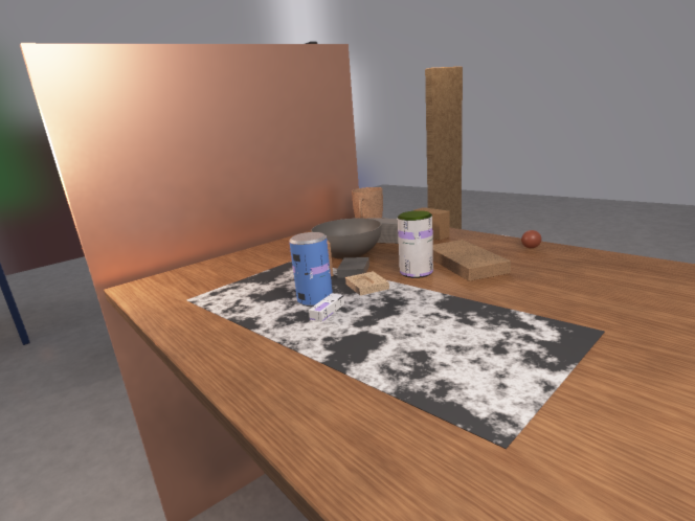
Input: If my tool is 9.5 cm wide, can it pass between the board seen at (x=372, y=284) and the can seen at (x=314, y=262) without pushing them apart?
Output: No.
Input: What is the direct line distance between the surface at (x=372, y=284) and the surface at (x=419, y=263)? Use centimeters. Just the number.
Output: 10.2
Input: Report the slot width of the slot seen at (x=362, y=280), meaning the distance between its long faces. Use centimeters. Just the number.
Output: 3.0
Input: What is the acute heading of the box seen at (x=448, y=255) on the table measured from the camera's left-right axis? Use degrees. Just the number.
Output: 73
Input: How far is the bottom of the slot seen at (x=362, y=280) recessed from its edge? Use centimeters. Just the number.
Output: 0.7
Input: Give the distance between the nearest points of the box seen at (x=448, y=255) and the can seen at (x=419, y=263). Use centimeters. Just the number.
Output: 3.1
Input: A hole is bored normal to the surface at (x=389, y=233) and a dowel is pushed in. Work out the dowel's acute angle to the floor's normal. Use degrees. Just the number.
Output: 90
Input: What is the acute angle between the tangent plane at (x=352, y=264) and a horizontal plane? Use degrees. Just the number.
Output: 1
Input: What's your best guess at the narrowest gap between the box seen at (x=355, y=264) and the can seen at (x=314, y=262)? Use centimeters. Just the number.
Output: 8.3
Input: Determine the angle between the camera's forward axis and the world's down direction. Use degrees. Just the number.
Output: 72
